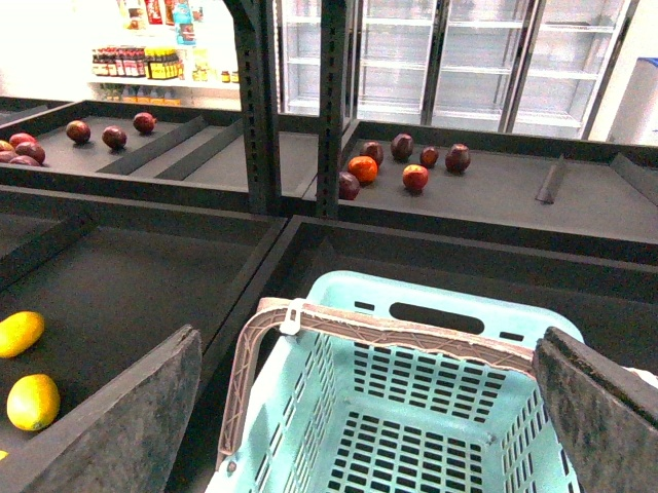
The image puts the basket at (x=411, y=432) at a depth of 53.0 cm.
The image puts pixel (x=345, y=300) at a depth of 49.6 cm.
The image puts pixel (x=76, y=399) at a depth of 56.3 cm.
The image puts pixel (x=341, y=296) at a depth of 49.2 cm.
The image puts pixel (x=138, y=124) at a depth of 157.1 cm.
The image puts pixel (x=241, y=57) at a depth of 73.3 cm.
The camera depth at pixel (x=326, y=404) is 49.8 cm.
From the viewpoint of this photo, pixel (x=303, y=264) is 82.5 cm away.
